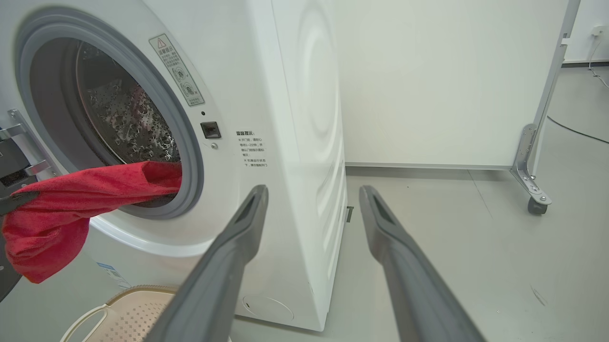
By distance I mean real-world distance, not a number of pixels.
I'd like to know the distance between point x=85, y=189 and point x=57, y=122.

19.6 cm

Which is closer to the camera if you compare point x=194, y=96 and point x=554, y=187?

point x=194, y=96

Estimate depth: point x=402, y=64.

68.2 cm

Tell me how far into the scene point x=374, y=220 sits, measured from the camera.

8.6 cm

In three-dimensional space, how far apart are point x=554, y=187 and point x=194, y=96?

107.9 cm

Please report the distance between the lens and point x=298, y=147.

30.3 cm

